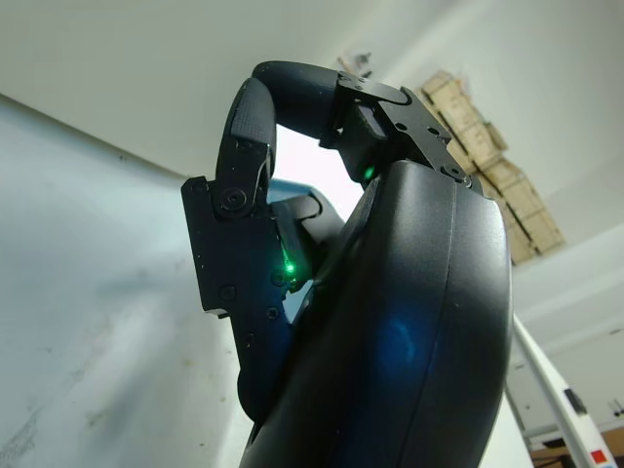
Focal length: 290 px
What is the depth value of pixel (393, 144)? About 10 centimeters
